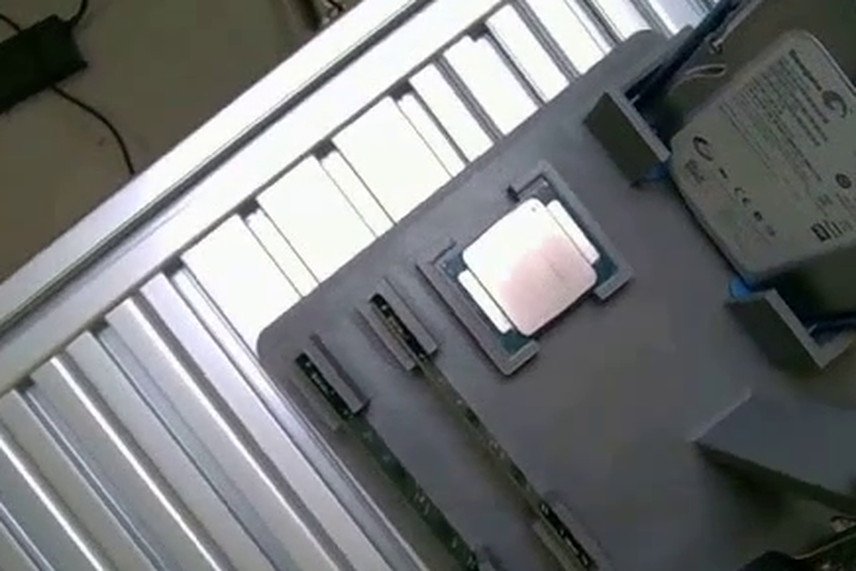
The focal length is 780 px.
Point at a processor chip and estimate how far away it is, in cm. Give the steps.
Location: (531, 267)
Opposite edges: (480, 307), (569, 235)
Size in the image = sqrt((569 - 480)**2 + (307 - 235)**2) = 114 px
Real size ~ 4.3 cm
Distance from the camera = focal length * real size / size in the image = 780 * 4.3 / 114 = 29.4 cm
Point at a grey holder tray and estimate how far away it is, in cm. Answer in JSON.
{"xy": [652, 424], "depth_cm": 31.1}
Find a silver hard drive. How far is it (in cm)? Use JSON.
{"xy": [800, 152], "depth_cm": 22.0}
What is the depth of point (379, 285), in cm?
29.1
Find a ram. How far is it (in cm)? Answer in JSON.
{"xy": [444, 458], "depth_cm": 31.3}
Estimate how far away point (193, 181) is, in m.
0.323
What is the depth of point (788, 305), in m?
0.290
